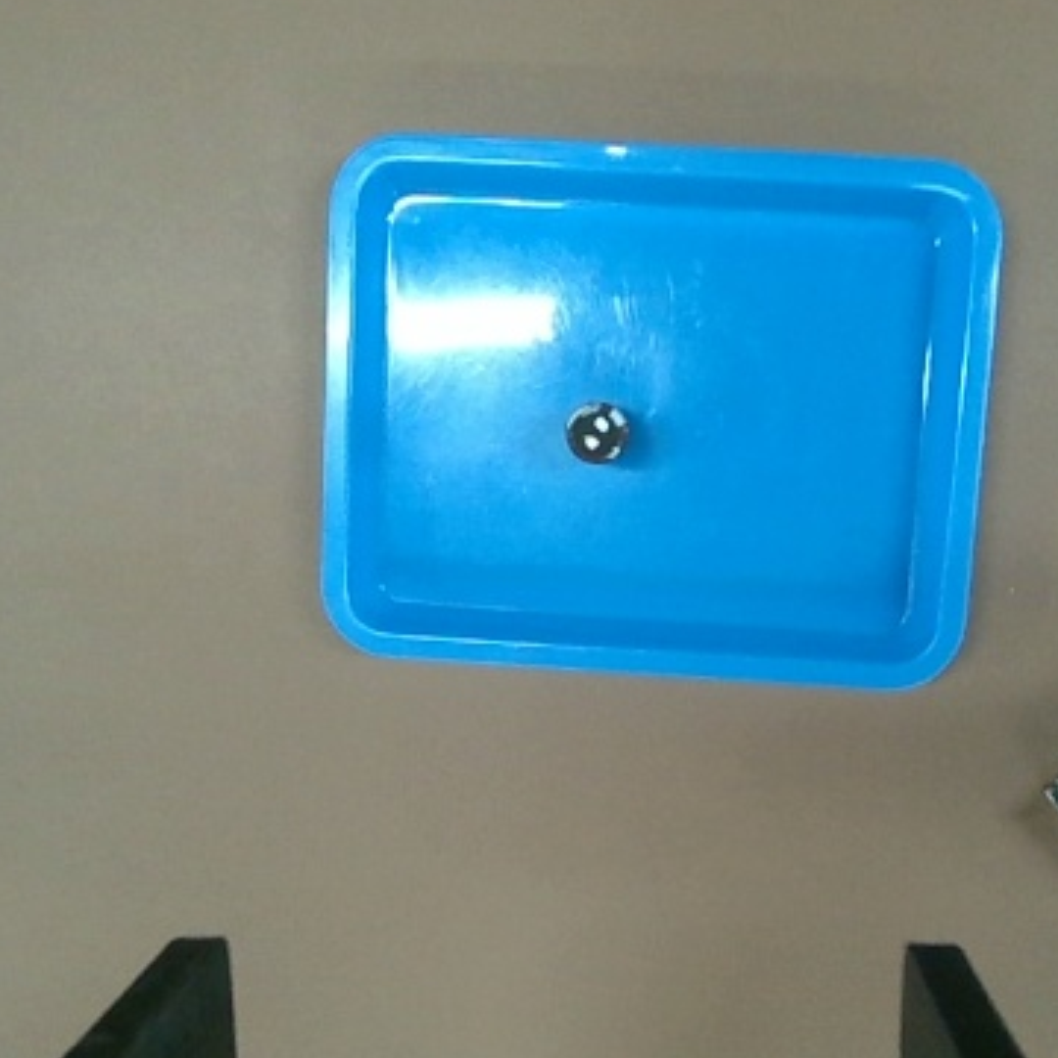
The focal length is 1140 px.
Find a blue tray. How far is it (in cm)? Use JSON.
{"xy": [777, 315], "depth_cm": 59.4}
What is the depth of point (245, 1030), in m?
0.661
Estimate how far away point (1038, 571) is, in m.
0.609
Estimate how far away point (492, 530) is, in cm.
61.4
